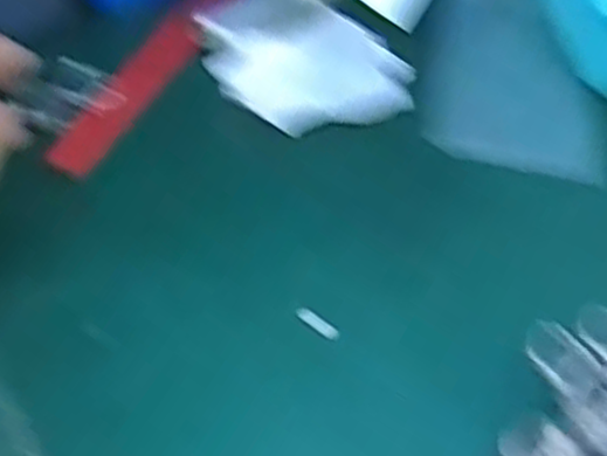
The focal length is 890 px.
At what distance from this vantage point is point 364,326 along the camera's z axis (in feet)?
1.264

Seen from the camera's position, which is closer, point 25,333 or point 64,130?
point 25,333

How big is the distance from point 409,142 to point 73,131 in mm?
157

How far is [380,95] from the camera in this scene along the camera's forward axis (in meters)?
0.438

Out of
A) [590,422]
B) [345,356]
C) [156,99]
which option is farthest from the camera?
[156,99]

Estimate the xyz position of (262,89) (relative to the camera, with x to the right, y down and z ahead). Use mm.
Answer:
(-20, -67, 428)

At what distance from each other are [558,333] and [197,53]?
0.701 feet

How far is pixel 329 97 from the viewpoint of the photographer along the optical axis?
0.432 m

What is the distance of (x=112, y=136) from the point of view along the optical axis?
0.412 meters

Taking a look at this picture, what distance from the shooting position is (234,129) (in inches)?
16.32

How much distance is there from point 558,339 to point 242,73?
0.193 metres

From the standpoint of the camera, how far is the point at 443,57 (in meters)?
0.455

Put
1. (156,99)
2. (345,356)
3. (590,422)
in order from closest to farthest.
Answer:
1. (590,422)
2. (345,356)
3. (156,99)

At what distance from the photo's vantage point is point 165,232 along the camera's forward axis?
389 mm

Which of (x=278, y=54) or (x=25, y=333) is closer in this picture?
(x=25, y=333)

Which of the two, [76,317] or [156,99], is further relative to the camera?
[156,99]

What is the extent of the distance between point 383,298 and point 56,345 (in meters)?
0.139

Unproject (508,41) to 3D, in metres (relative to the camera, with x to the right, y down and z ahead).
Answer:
(0.108, -0.098, 0.468)

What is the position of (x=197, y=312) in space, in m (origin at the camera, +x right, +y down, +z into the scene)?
(-0.045, 0.036, 0.375)

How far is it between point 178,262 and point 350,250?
0.249ft

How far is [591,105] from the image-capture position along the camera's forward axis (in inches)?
17.80

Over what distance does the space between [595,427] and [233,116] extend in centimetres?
21.0

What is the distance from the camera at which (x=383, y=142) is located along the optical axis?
42.6 cm
